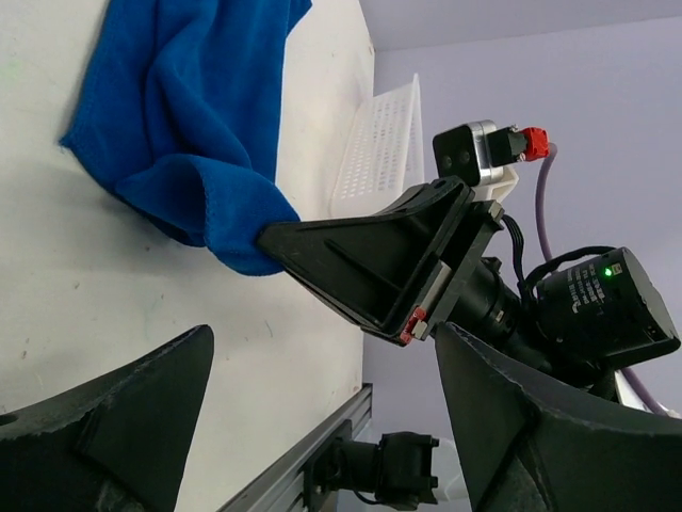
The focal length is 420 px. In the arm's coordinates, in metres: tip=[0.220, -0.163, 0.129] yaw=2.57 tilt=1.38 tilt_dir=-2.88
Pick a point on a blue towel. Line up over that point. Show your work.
Blue towel: pixel (174, 130)
Spot straight below the gripper: (52, 311)
Error right in the picture ≈ 0.063 m
Error up in the picture ≈ 0.094 m
Picture right, in the arm's axes = (cos(yaw), sin(yaw)) = (cos(2.57), sin(2.57)) = (-0.841, 0.541)
Picture up, in the arm's axes = (-sin(yaw), cos(yaw)) = (-0.541, -0.841)
Move = error right × picture right + error up × picture up = 0.063 × (-0.841, 0.541) + 0.094 × (-0.541, -0.841) = (-0.104, -0.045) m
Goal = tip + move = (0.220, -0.163) + (-0.104, -0.045) = (0.116, -0.208) m
Length of the move = √((-0.104)² + (-0.045)²) = 0.113 m
Lined up before moving (within 0.02 m)? 0.113 ≥ 0.02, so no
